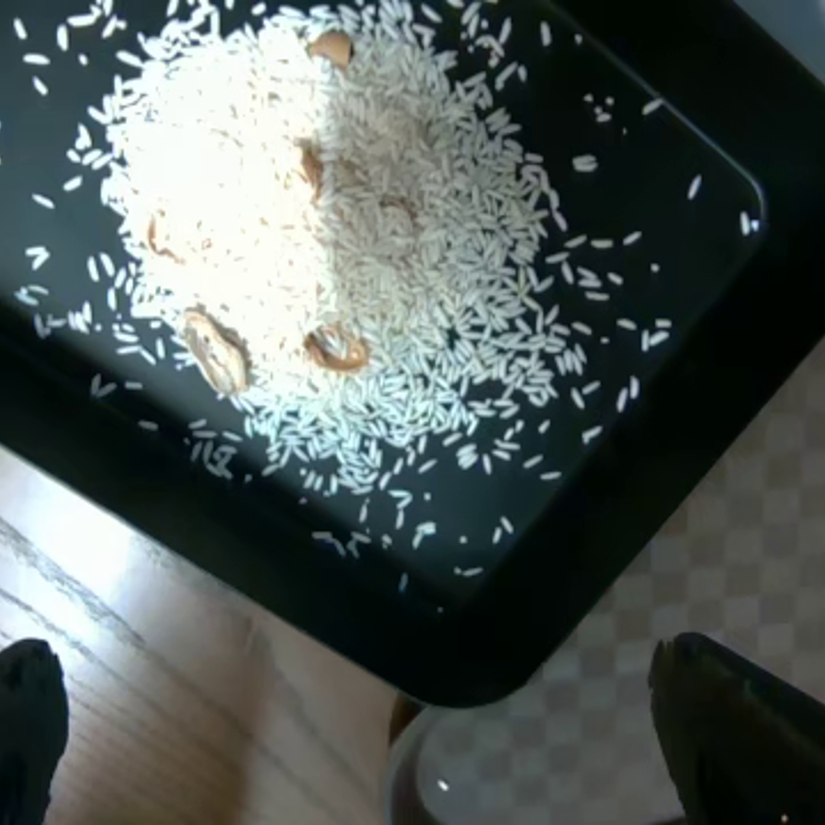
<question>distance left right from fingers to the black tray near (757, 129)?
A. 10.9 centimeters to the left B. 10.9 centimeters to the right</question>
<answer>B</answer>
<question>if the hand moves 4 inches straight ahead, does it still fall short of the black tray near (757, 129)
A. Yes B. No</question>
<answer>A</answer>
